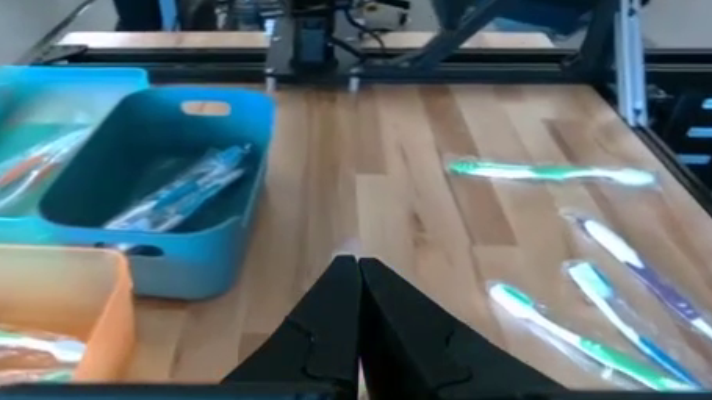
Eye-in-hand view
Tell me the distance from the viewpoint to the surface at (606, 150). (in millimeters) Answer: 560 millimeters or so.
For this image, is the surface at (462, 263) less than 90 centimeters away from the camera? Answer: Yes.
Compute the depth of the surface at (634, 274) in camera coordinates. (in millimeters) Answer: I'd estimate 411 millimeters.
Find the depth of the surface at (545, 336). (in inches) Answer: Depth: 14.3 inches.
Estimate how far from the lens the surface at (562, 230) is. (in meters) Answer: Close to 0.454 meters.
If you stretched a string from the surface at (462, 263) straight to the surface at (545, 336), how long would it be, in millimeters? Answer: Straight line: 84 millimeters.
